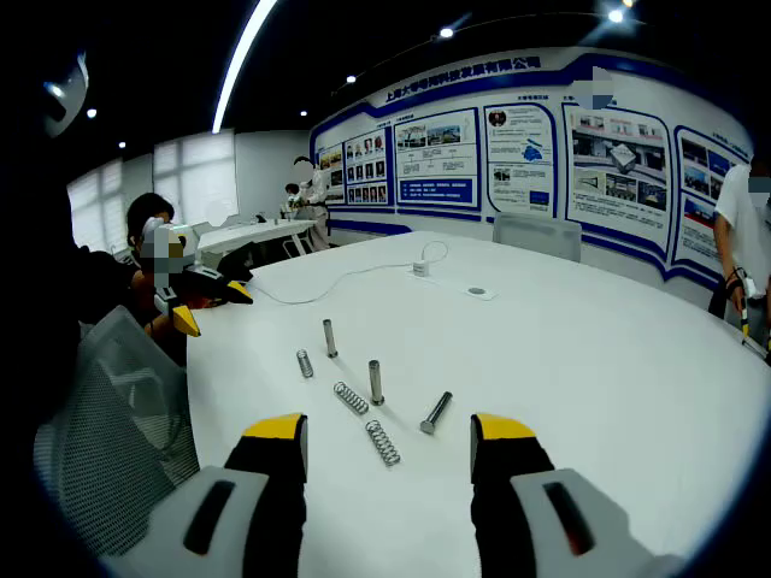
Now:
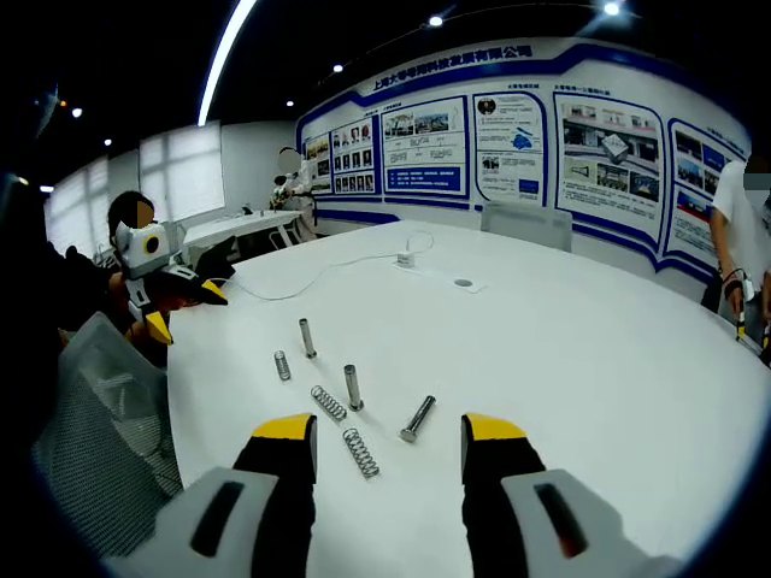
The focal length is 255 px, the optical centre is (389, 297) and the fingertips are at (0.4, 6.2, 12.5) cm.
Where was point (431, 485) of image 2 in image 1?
[446, 476]
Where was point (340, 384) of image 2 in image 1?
[361, 381]
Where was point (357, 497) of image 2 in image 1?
[377, 485]
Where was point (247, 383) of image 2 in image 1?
[269, 380]
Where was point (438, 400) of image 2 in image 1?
[454, 396]
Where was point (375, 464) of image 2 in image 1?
[396, 452]
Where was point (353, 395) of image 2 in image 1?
[375, 390]
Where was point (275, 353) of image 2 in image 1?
[297, 352]
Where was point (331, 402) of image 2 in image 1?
[354, 397]
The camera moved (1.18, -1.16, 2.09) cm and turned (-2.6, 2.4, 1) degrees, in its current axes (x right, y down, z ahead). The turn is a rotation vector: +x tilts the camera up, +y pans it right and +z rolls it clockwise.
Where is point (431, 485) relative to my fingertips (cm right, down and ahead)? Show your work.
In image 1: (446, 476)
Lens distortion: too large to triangulate
Estimated depth ≈ 17.3 cm
Right of the camera ≈ 3.6 cm
Down from the camera ≈ 16.2 cm
From the fingertips = (right, down, depth) − fingertips = (3.6, 16.2, 17.3) − (0.4, 6.2, 12.5) = (3.2, 10.0, 4.8) cm
Between the fingers? no
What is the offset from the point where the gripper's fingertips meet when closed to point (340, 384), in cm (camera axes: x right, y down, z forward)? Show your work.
In image 1: (361, 381)
Lens distortion: too large to triangulate
Estimated depth ≈ 29.3 cm
Right of the camera ≈ -6.0 cm
Down from the camera ≈ 10.6 cm
From the fingertips = (right, down, depth) − fingertips = (-6.0, 10.6, 29.3) − (0.4, 6.2, 12.5) = (-6.4, 4.4, 16.8) cm
Between the fingers? no
